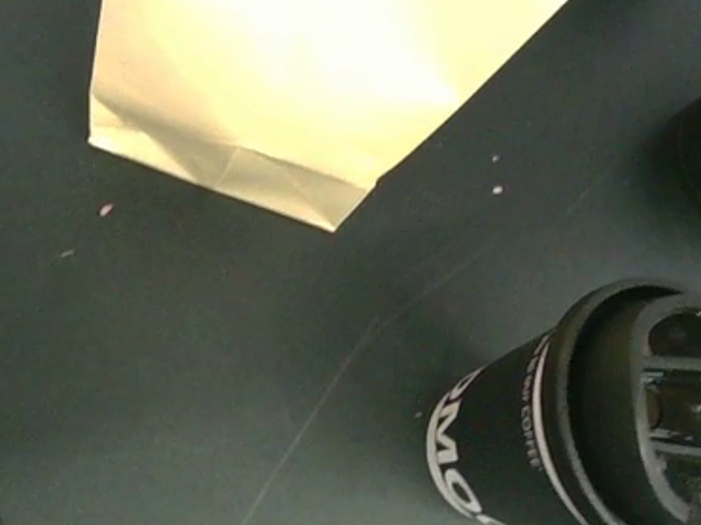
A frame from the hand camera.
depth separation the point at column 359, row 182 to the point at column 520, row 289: 78 mm
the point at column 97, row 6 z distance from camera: 317 mm
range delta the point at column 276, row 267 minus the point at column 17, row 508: 65 mm
